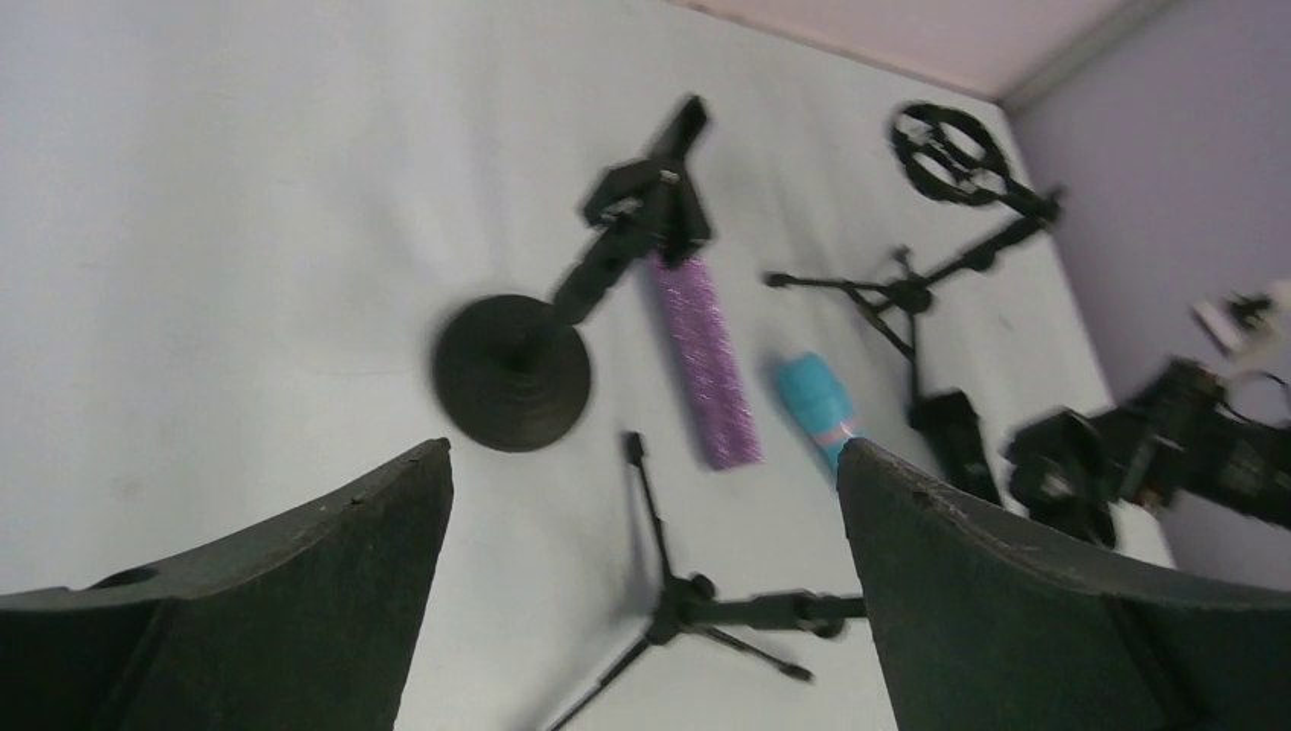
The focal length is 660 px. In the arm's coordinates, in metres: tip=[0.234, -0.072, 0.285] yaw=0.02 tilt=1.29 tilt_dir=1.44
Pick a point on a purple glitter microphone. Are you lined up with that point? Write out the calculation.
Purple glitter microphone: pixel (687, 296)
Spot straight below the gripper: (440, 561)
Gap right in the picture: about 0.156 m
Gap up in the picture: about 0.196 m
Picture right, in the arm's axes = (cos(yaw), sin(yaw)) = (cos(0.02), sin(0.02)) = (1.000, 0.020)
Picture up, in the arm's axes = (-sin(yaw), cos(yaw)) = (-0.020, 1.000)
Move = gap right * picture right + gap up * picture up = 0.156 * (1.000, 0.020) + 0.196 * (-0.020, 1.000) = (0.152, 0.199) m
Goal = tip + move = (0.234, -0.072) + (0.152, 0.199) = (0.386, 0.127) m
Length of the move = sqrt(0.152^2 + 0.199^2) = 0.250 m
Lined up (within 0.02 m)? 0.250 >= 0.02, so no
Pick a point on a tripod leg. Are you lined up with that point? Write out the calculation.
Tripod leg: pixel (795, 670)
Spot straight below the gripper: (440, 561)
Gap right in the picture: about 0.253 m
Gap up in the picture: about -0.067 m
Picture right, in the arm's axes = (cos(yaw), sin(yaw)) = (cos(0.02), sin(0.02)) = (1.000, 0.020)
Picture up, in the arm's axes = (-sin(yaw), cos(yaw)) = (-0.020, 1.000)
Move = gap right * picture right + gap up * picture up = 0.253 * (1.000, 0.020) + (-0.067) * (-0.020, 1.000) = (0.254, -0.062) m
Goal = tip + move = (0.234, -0.072) + (0.254, -0.062) = (0.488, -0.134) m
Length of the move = sqrt(0.254^2 + (-0.062)^2) = 0.261 m
Lined up (within 0.02 m)? 0.261 >= 0.02, so no
